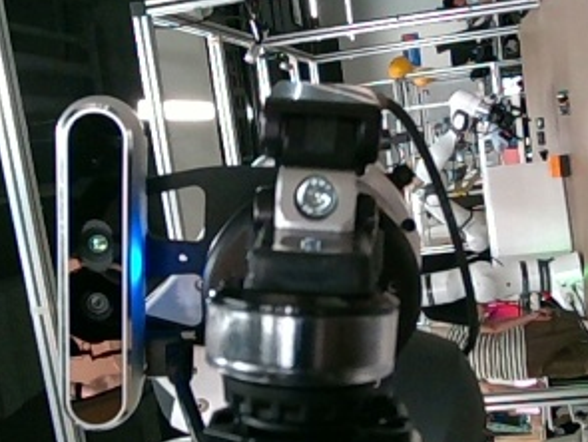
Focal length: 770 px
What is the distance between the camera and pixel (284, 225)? About 300 millimeters from the camera.
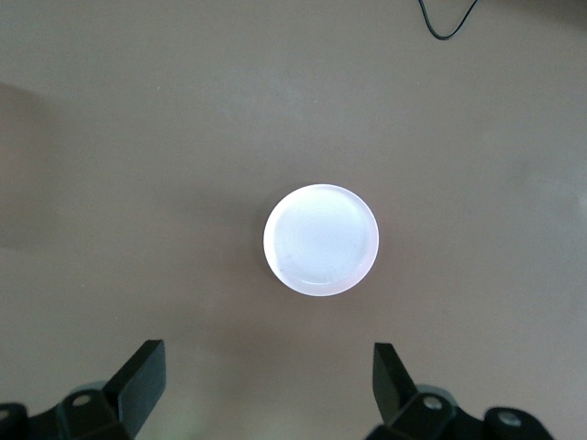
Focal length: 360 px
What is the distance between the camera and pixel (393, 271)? About 603 millimeters from the camera.
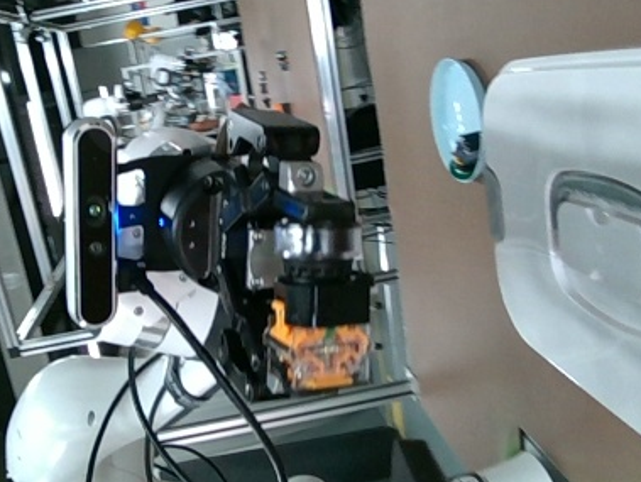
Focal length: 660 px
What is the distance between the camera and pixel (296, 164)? About 357 millimeters from the camera.
